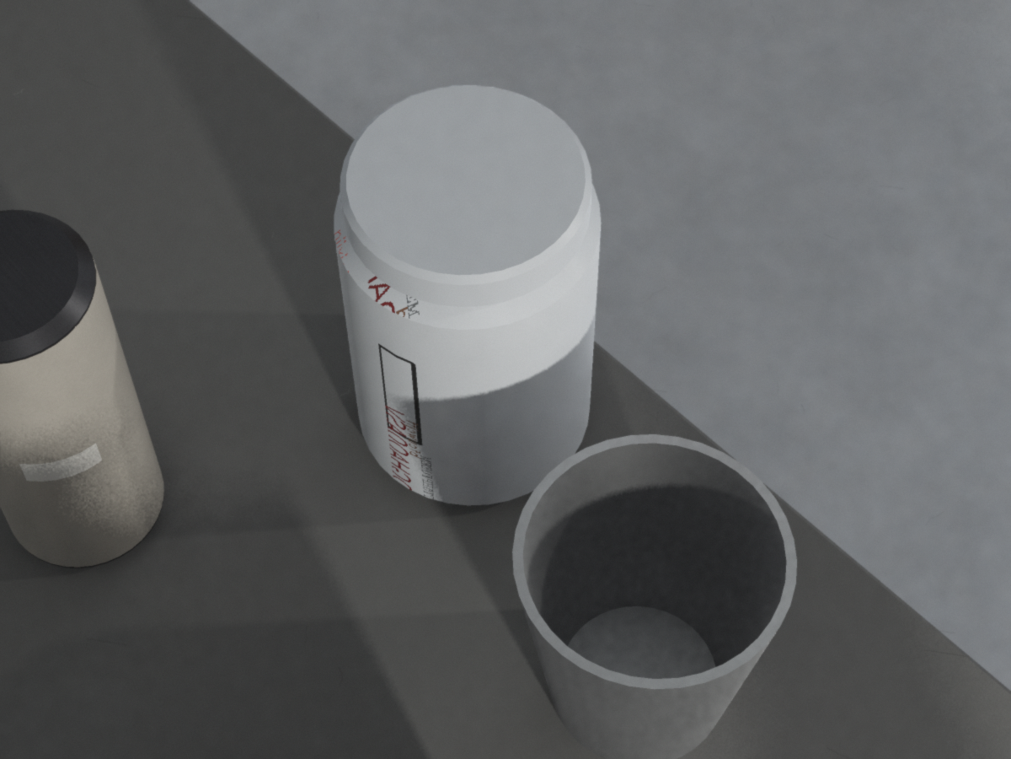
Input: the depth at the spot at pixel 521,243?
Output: 55.1 cm
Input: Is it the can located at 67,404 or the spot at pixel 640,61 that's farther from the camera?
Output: the spot at pixel 640,61
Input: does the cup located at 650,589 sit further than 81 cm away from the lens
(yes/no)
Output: no
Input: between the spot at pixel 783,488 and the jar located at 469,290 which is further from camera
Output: the spot at pixel 783,488
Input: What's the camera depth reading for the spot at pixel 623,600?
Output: 62.8 cm
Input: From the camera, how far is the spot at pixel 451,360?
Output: 57.4 cm
